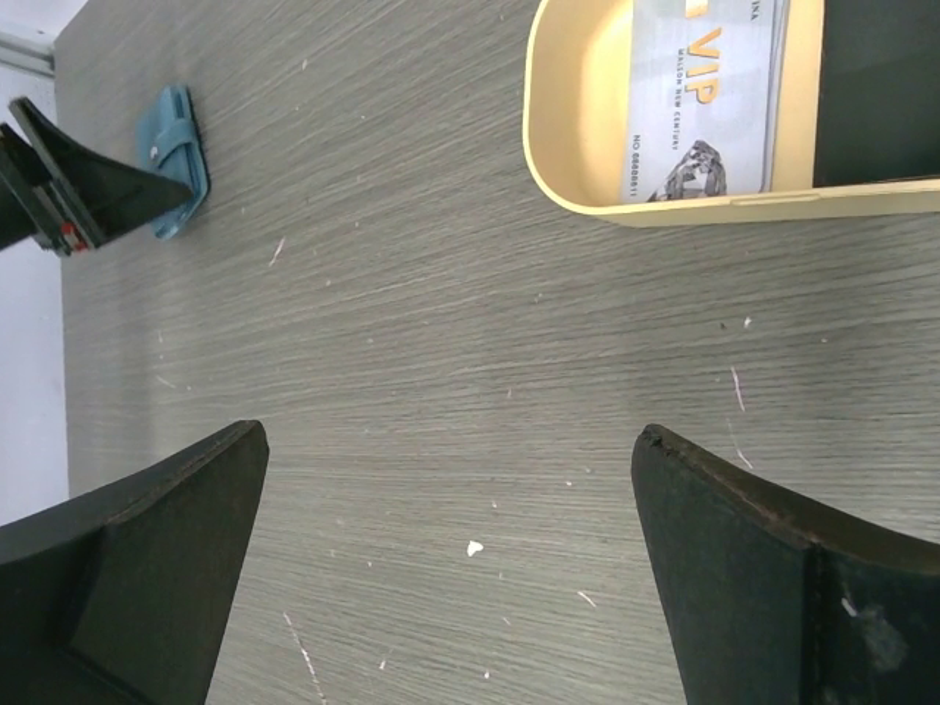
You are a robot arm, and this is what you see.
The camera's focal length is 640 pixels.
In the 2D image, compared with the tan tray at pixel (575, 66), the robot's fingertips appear lower.
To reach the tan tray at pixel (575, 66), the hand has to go right.
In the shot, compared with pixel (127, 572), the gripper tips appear higher.
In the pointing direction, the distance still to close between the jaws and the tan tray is 181mm.
